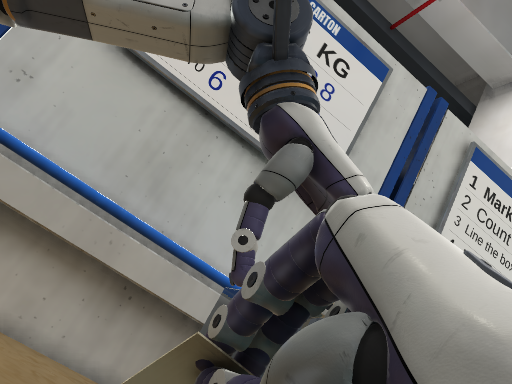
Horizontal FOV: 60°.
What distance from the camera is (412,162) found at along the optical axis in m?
1.18

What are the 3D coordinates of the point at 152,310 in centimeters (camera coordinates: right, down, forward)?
(-19.8, 22.7, 85.0)

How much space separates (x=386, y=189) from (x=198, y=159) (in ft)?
1.64

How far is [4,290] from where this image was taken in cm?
75.3

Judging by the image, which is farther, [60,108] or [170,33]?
[60,108]

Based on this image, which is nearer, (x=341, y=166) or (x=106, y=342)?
(x=341, y=166)

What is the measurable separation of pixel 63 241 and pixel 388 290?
2.631 ft

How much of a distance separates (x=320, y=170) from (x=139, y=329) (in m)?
0.65

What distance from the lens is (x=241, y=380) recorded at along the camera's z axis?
0.15m

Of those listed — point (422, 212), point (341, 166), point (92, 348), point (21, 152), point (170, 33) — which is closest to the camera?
point (341, 166)

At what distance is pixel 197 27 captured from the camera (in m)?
0.36

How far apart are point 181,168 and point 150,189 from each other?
7.8 centimetres

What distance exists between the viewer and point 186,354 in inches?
7.09

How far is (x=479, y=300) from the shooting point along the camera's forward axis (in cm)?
8.3

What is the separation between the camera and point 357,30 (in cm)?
116.3

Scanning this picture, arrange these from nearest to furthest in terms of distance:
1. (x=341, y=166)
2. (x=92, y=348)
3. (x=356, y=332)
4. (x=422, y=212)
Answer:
(x=356, y=332) → (x=341, y=166) → (x=92, y=348) → (x=422, y=212)

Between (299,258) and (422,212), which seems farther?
(422,212)

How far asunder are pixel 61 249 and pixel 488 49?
13.284 ft

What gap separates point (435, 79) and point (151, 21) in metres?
4.16

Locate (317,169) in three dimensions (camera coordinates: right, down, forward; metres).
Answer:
(0.044, -0.016, 0.317)

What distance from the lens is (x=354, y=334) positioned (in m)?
0.10

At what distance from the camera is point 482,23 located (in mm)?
3660

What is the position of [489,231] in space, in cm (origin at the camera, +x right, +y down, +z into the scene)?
(65.0, 11.0, 123.7)
